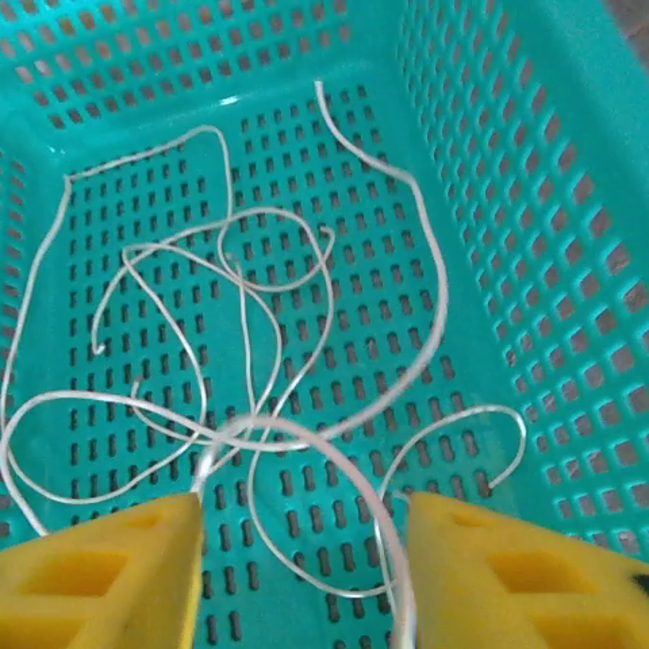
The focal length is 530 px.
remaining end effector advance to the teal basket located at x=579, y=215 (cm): 7
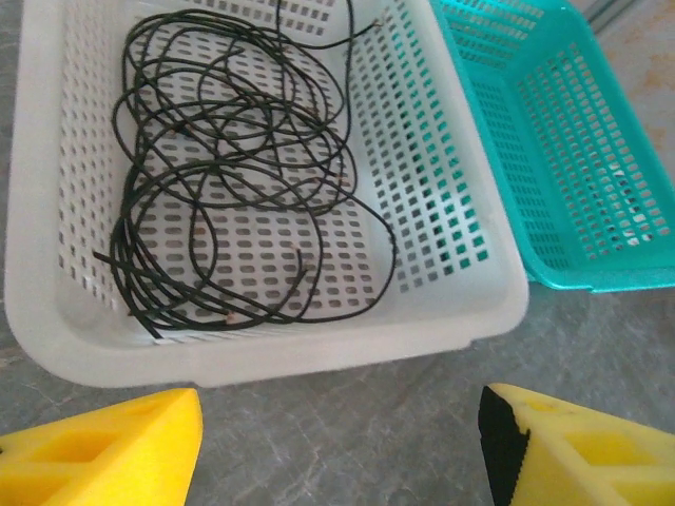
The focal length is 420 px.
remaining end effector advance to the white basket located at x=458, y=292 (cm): 17
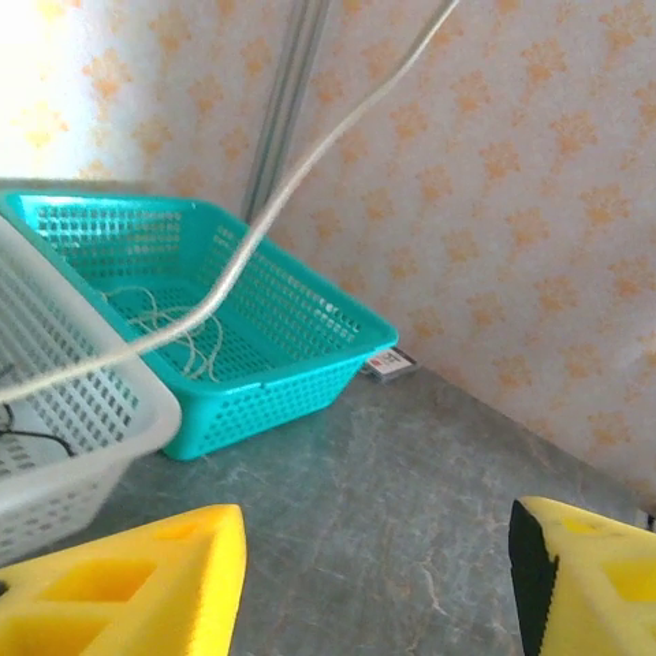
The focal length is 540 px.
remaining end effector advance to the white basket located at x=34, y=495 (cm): 12
